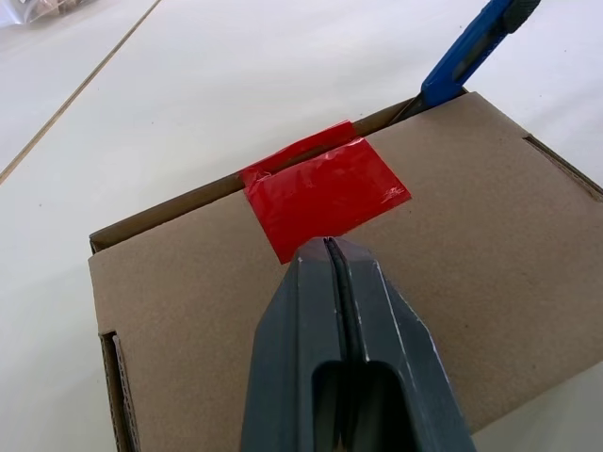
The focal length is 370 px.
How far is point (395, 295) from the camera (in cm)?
6.8
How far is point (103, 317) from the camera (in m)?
0.101
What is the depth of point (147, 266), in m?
0.109
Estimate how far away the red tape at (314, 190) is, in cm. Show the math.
Physical size ~ 4.6 cm
Opposite edges: (259, 219), (380, 157)
Apparent size = sqrt((380 - 259)**2 + (219 - 157)**2) = 136 px
Depth = focal length * physical size / apparent size = 370 * 4.6 / 136 = 12.5 cm
